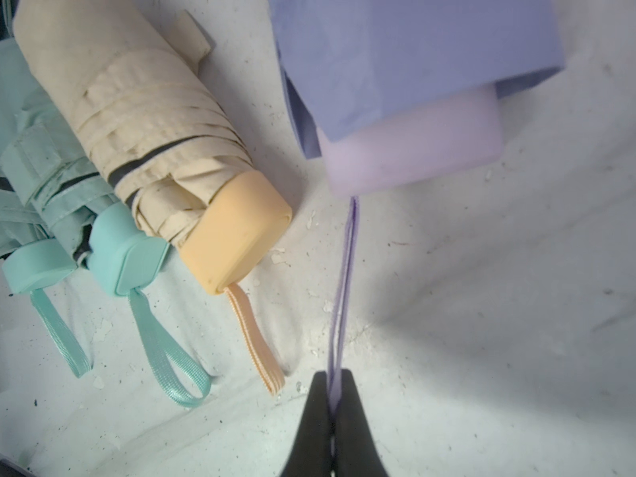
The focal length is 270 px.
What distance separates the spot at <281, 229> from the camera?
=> 12.3 cm
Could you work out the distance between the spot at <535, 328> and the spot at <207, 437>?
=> 19.4 cm
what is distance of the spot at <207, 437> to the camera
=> 17.9 cm
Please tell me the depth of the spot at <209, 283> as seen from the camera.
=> 11.6 cm
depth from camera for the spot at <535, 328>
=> 9.1 cm
